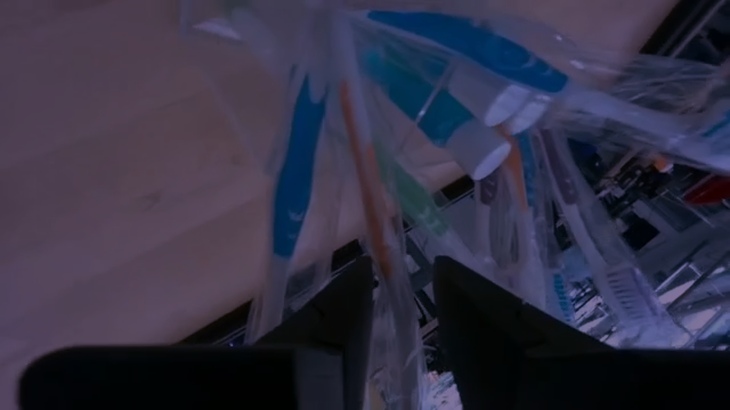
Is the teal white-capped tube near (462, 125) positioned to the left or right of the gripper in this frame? right
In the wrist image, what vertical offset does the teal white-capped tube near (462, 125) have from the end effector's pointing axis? 0.035 m up
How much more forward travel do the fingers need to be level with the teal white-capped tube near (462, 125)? 0.049 m
